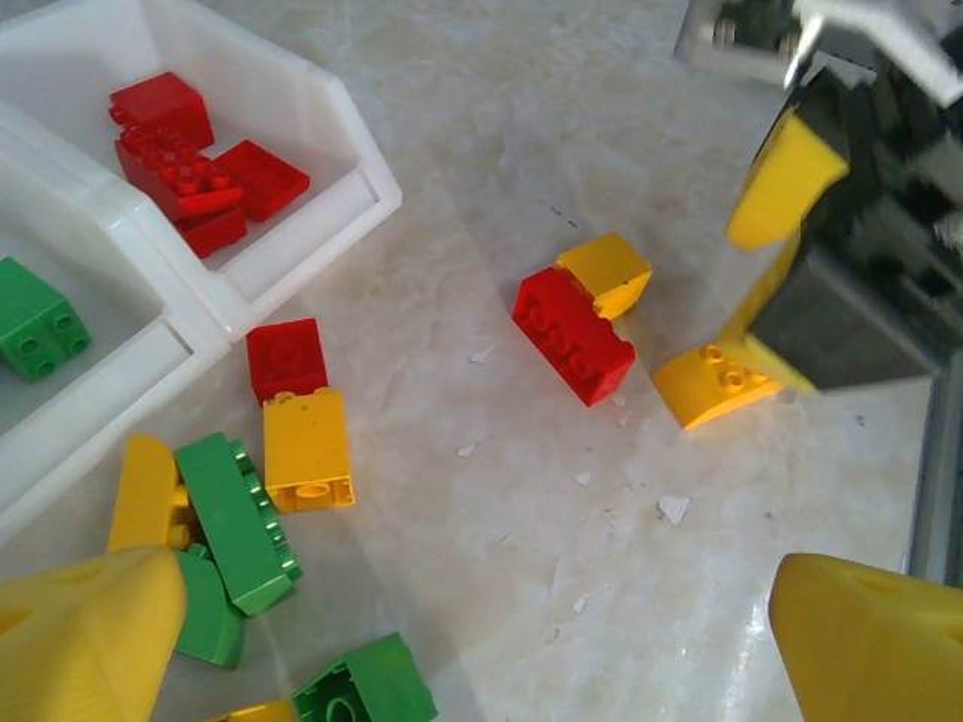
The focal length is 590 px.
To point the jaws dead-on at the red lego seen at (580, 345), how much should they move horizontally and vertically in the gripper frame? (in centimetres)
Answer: Right by 4.8 centimetres, down by 4.0 centimetres
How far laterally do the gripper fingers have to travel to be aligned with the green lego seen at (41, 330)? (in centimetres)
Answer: Left by 18.5 centimetres
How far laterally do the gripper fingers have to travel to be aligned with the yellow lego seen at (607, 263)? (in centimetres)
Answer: Right by 6.6 centimetres
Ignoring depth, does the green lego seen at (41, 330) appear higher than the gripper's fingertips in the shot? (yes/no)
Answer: Yes
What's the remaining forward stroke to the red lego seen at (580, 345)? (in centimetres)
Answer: 18.2 centimetres
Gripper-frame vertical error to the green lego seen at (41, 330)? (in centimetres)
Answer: Down by 2.4 centimetres
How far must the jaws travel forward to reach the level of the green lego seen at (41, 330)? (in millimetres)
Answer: 160 millimetres
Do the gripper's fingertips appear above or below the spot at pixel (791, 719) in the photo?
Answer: Above
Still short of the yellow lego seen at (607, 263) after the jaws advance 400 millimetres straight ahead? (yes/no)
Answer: No
